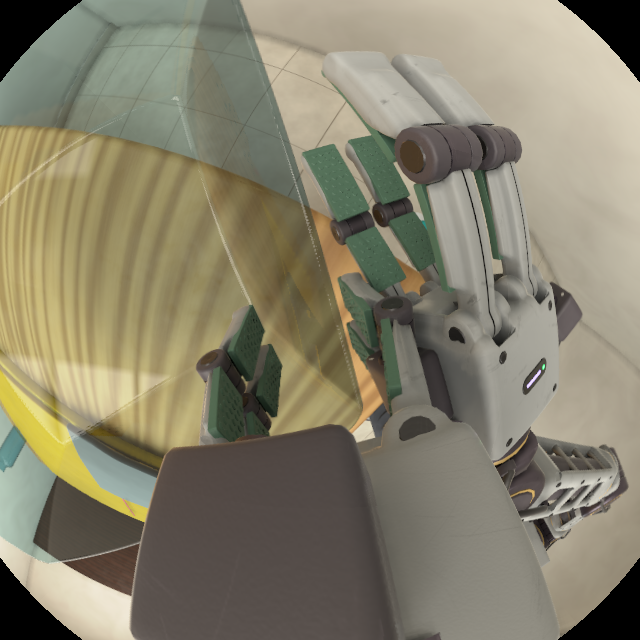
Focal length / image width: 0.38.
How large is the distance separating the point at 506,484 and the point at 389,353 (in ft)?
0.35

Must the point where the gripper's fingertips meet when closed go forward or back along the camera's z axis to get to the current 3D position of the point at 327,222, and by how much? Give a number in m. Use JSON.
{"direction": "forward", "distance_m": 0.101}

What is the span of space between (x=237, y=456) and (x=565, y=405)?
248.4cm

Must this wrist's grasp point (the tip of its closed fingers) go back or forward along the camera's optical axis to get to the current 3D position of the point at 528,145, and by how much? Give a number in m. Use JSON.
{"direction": "forward", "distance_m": 0.303}

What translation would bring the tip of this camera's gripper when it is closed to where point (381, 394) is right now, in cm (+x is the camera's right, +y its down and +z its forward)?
(3.5, 2.4, -2.8)

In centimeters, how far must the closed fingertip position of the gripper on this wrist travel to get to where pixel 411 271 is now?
19.4

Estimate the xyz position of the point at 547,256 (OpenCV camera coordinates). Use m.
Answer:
(1.497, -0.418, 1.035)

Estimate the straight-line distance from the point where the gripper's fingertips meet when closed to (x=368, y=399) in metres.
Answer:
0.28

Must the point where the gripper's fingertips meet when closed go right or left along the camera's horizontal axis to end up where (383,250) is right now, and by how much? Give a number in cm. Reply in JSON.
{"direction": "right", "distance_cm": 4.0}

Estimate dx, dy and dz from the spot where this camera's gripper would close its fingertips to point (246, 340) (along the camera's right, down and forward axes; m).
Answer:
(-0.031, -0.001, -0.020)

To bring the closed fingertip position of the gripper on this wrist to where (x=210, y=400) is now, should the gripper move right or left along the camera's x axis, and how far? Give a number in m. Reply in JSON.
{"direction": "left", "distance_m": 0.032}

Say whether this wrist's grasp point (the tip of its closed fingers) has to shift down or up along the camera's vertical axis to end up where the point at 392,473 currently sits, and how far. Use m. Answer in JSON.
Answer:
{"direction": "down", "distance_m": 0.018}

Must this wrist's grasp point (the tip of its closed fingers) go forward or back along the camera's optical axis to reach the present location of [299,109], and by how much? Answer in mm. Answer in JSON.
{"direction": "forward", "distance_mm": 543}

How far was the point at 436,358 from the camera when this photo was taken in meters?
0.08

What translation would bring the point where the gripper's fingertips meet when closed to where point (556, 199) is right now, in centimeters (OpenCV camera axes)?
(98.3, -50.9, 41.6)

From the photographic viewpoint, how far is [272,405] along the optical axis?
12.2 centimetres

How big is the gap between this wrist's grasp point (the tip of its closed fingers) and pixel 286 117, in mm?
978

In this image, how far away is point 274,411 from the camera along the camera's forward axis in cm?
12.3

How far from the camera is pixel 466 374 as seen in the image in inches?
2.71

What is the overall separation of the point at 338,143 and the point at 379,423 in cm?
101.9
